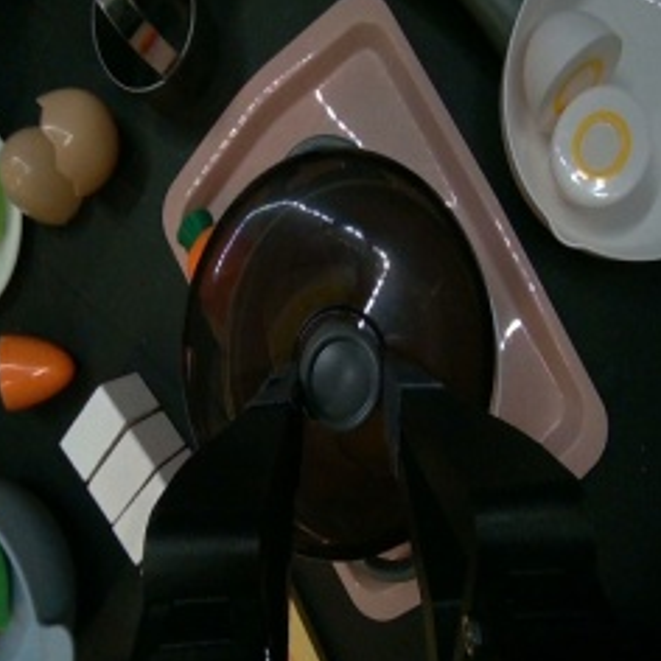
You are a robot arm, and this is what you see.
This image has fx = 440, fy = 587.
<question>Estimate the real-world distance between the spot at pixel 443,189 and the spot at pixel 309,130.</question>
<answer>A straight line from the spot at pixel 443,189 to the spot at pixel 309,130 would be 8.4 cm long.</answer>
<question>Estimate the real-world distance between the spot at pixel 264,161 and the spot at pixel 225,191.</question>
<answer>A straight line from the spot at pixel 264,161 to the spot at pixel 225,191 would be 2.9 cm long.</answer>
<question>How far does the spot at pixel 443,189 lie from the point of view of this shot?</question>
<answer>The camera sees the spot at pixel 443,189 at a depth of 25.3 cm.</answer>
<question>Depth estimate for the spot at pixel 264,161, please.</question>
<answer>Looking through the camera, the spot at pixel 264,161 is about 26.9 cm away.</answer>
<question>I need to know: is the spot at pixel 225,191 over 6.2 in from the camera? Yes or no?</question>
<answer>Yes</answer>
